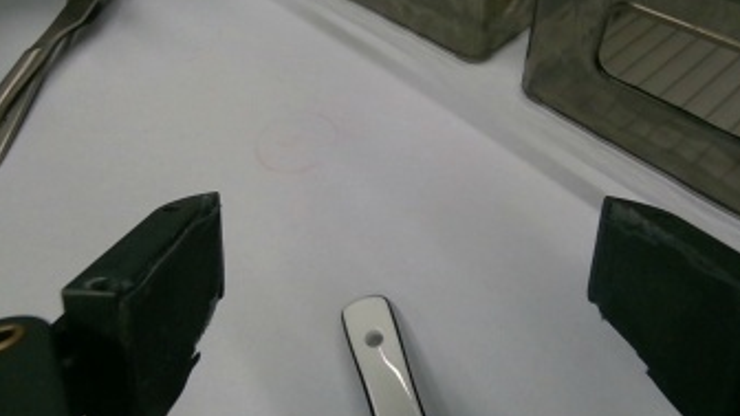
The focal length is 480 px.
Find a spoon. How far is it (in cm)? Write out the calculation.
Pixel: (388, 370)
Edges: (364, 382), (408, 368)
Apparent span = sqrt((408 - 364)^2 + (382 - 368)^2) = 46 px
Physical span: about 1.4 cm
Depth = focal length * physical span / apparent span = 480 * 1.4 / 46 = 14.6 cm
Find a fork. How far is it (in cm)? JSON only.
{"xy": [14, 122], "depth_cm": 26.1}
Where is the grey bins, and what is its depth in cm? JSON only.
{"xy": [664, 40], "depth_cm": 23.7}
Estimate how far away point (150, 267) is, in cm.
6.7
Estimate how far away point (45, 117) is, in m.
0.265
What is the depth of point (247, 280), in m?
0.183
